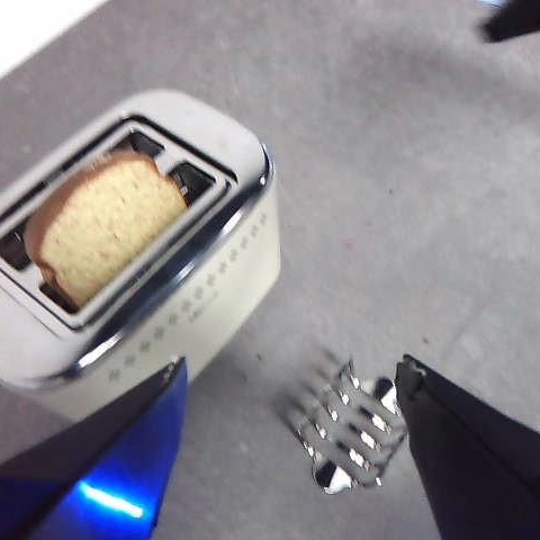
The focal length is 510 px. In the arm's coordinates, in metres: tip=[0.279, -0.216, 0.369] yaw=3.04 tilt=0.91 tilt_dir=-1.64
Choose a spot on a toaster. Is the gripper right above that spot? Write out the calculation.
Toaster: at (178, 303)
Where the gripper would land: (317, 522)
Offset right in the picture ≈ -0.091 m
Offset up in the picture ≈ 0.123 m
Picture right, in the arm's axes = (cos(yaw), sin(yaw)) = (cos(3.04), sin(3.04)) = (-0.995, 0.101)
Picture up, in the arm's axes = (-sin(yaw), cos(yaw)) = (-0.101, -0.995)
Move = offset right * picture right + offset up * picture up = -0.091 * (-0.995, 0.101) + 0.123 * (-0.101, -0.995) = (0.078, -0.132) m
Goal = tip + move = (0.279, -0.216) + (0.078, -0.132) = (0.357, -0.348) m
Length of the move = sqrt(0.078^2 + (-0.132)^2) = 0.153 m
Lined up (within 0.02 m)? 0.153 >= 0.02, so no
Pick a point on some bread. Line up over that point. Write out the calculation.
Bread: at (100, 218)
Where the gripper would land: (317, 522)
Offset right in the picture ≈ -0.132 m
Offset up in the picture ≈ 0.157 m
Picture right, in the arm's axes = (cos(yaw), sin(yaw)) = (cos(3.04), sin(3.04)) = (-0.995, 0.101)
Picture up, in the arm's axes = (-sin(yaw), cos(yaw)) = (-0.101, -0.995)
Move = offset right * picture right + offset up * picture up = -0.132 * (-0.995, 0.101) + 0.157 * (-0.101, -0.995) = (0.115, -0.170) m
Goal = tip + move = (0.279, -0.216) + (0.115, -0.170) = (0.394, -0.386) m
Length of the move = sqrt(0.115^2 + (-0.170)^2) = 0.205 m
Lined up before the move (within 0.02 m)? 0.205 >= 0.02, so no
